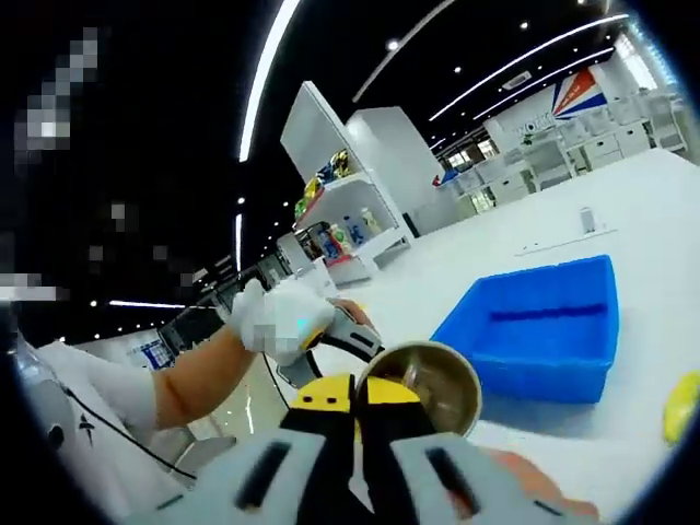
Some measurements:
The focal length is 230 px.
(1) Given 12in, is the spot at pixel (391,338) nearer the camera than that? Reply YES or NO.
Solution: NO
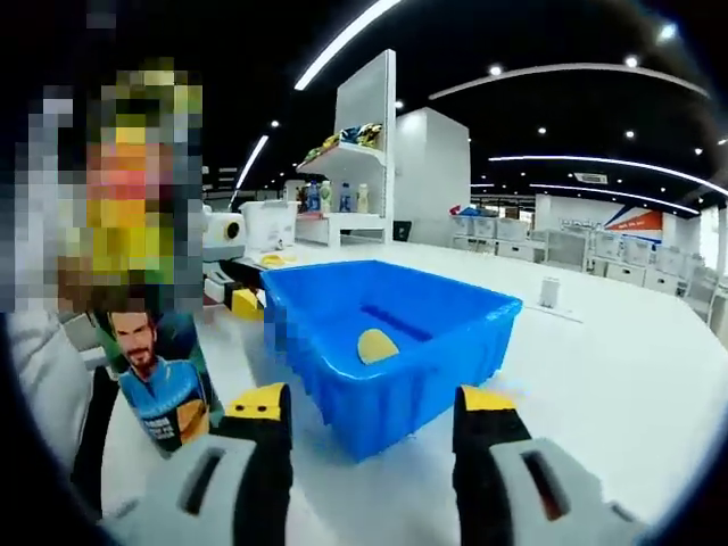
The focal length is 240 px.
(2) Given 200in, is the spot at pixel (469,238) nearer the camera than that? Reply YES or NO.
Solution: YES
